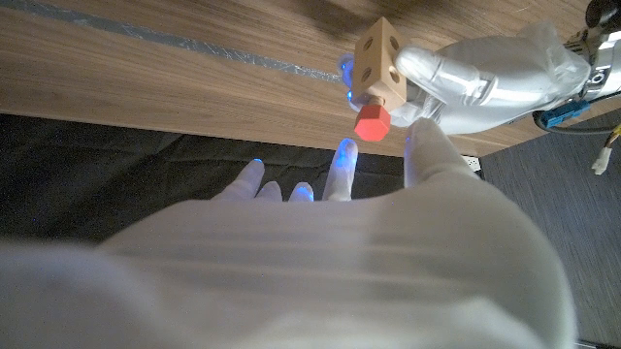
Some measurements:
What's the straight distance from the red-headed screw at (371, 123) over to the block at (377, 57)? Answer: The 3D distance between the red-headed screw at (371, 123) and the block at (377, 57) comes to 4.6 cm.
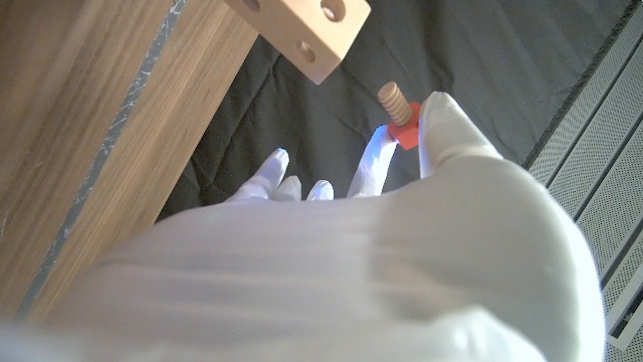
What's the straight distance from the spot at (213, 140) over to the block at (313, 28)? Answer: The 3D distance between the spot at (213, 140) and the block at (313, 28) comes to 47.2 cm.
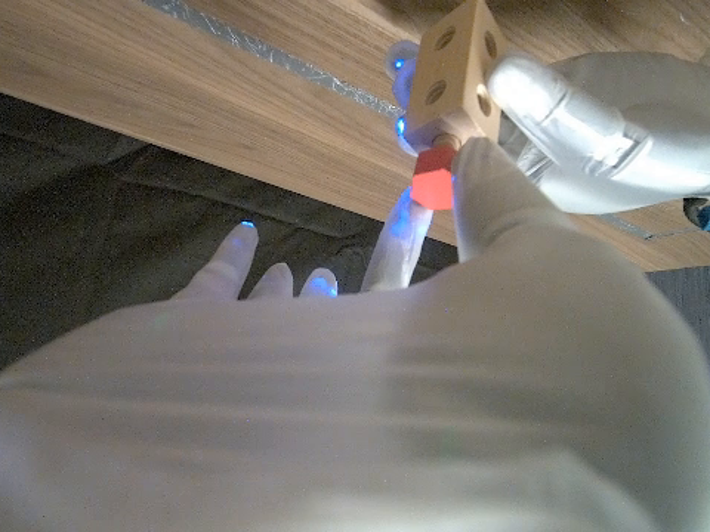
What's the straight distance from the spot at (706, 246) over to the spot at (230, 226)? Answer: The 3D distance between the spot at (706, 246) and the spot at (230, 226) comes to 84.0 cm.
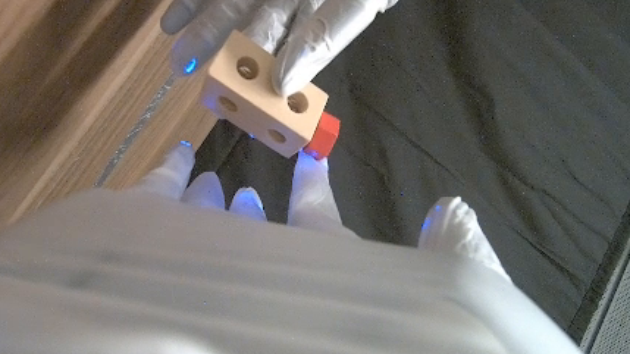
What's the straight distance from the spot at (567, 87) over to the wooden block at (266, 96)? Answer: The 3D distance between the spot at (567, 87) and the wooden block at (266, 96) comes to 82.4 cm.
